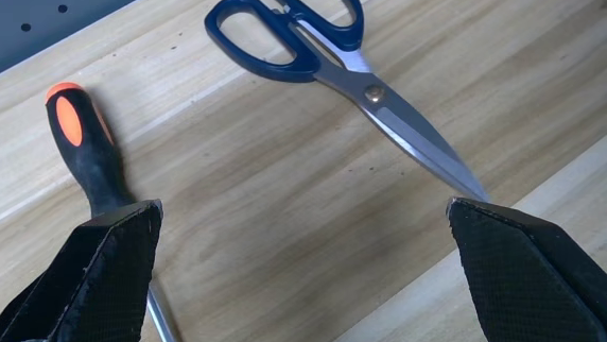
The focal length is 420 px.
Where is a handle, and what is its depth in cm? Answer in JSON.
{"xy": [84, 142], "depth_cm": 19.3}
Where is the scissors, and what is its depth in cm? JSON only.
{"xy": [393, 116], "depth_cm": 19.6}
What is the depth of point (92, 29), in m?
0.270
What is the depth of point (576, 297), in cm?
6.0
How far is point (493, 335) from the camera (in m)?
0.083
